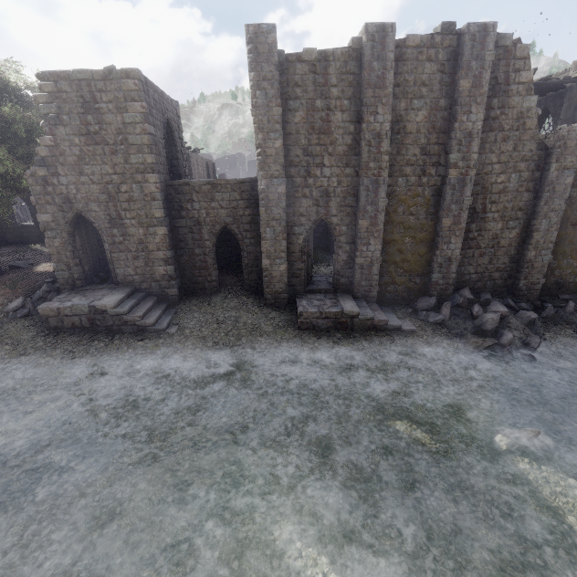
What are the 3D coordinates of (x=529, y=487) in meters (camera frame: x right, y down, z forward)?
(6.80, 5.64, 8.29)

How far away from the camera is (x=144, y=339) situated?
45.0 ft

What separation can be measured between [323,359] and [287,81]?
12544 mm

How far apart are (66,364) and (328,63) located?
1708 cm

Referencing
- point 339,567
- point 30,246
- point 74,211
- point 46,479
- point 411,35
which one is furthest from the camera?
point 30,246

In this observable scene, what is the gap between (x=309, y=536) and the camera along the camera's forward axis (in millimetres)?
7073

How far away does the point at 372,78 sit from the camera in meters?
12.7

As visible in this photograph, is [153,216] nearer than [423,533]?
No

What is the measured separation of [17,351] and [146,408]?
7.05 meters

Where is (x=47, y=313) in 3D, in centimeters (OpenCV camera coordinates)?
(-1117, 117, 1349)

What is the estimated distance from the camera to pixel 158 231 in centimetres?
1473

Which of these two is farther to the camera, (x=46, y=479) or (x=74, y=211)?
(x=74, y=211)

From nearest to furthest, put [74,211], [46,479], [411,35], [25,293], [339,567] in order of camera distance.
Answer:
1. [339,567]
2. [46,479]
3. [411,35]
4. [74,211]
5. [25,293]

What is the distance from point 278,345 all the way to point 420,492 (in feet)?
25.0

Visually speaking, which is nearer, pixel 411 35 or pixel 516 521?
pixel 516 521

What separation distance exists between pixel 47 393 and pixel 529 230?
23396 millimetres

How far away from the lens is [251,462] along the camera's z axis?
8801 mm

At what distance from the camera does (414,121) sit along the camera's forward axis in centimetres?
1371

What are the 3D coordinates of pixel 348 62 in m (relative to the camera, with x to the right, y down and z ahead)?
(2.64, -9.94, 12.84)

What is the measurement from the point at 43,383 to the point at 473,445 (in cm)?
1558

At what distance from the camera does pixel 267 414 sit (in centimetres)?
1046

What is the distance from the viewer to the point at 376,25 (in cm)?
1207

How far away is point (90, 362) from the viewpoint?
1226 cm
